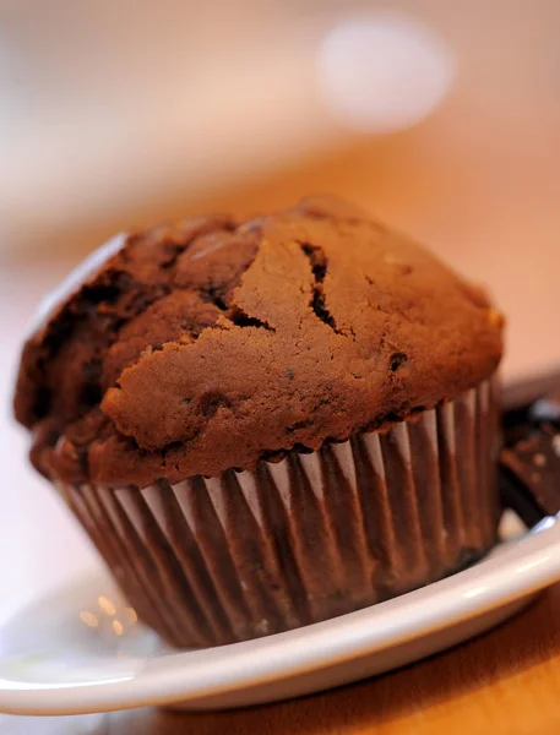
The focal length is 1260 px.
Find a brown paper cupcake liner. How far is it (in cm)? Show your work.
Location: (304, 528)
Edges: (117, 576), (495, 477)
Apparent size = √((495 - 117)² + (576 - 477)²) = 391 px
Actual size ≈ 6.6 cm
Depth = focal length · actual size / apparent size = 1260 · 6.6 / 391 = 21.3 cm
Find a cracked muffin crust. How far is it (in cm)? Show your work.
Location: (246, 346)
Edges: (15, 401), (485, 298)
Apparent size = √((485 - 15)² + (401 - 298)²) = 481 px
Actual size ≈ 7.9 cm
Depth = focal length · actual size / apparent size = 1260 · 7.9 / 481 = 20.7 cm
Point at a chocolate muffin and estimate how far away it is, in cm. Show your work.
Location: (268, 419)
Edges: (15, 404), (496, 430)
Apparent size = √((496 - 15)² + (430 - 404)²) = 482 px
Actual size ≈ 8.0 cm
Depth = focal length · actual size / apparent size = 1260 · 8.0 / 482 = 20.9 cm
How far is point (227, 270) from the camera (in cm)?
21.1
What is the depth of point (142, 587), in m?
0.225
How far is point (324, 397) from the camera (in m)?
0.197
